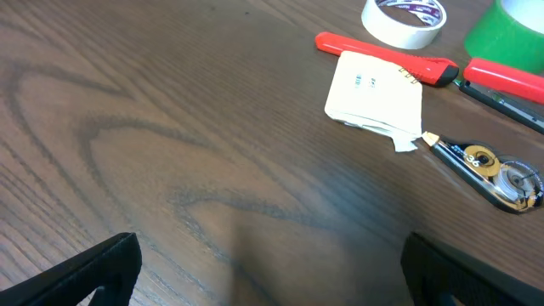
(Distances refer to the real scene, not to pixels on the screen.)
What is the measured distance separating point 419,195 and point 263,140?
131 mm

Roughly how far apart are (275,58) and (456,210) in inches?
8.18

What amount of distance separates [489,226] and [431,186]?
0.161ft

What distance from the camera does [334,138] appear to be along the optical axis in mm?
235

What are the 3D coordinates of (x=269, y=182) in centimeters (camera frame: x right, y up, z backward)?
(0.0, -2.3, -20.9)

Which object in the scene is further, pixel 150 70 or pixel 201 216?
pixel 150 70

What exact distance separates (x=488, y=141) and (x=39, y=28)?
440 mm

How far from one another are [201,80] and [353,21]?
198mm

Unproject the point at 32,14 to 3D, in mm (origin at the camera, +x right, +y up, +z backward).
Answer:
(-238, 138, -275)

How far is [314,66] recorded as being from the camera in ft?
0.91

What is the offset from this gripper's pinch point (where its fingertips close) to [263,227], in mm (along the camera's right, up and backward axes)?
(-4, -17, -96)

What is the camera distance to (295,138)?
0.23 meters

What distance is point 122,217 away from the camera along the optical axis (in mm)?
184

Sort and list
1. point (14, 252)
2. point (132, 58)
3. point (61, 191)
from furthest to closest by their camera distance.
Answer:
point (132, 58)
point (61, 191)
point (14, 252)

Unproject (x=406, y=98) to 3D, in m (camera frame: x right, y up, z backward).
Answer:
(0.122, 0.048, -0.244)

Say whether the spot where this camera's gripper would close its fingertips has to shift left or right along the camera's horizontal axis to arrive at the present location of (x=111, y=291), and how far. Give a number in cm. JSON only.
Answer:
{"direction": "left", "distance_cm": 4.8}

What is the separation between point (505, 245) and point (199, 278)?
0.725 feet

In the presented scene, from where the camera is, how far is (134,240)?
0.10m

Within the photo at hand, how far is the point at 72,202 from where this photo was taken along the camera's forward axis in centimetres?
18.5

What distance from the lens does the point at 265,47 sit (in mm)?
286

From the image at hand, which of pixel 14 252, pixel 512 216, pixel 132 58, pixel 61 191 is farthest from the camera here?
pixel 132 58

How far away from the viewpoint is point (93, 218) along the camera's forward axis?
7.17 inches

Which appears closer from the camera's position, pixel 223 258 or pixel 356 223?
pixel 223 258

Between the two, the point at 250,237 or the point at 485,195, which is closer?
the point at 250,237

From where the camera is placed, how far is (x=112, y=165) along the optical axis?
202 millimetres

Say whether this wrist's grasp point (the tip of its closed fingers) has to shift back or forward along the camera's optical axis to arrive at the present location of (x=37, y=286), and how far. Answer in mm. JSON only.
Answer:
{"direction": "back", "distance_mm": 35}

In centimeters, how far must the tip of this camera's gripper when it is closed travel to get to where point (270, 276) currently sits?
9.2
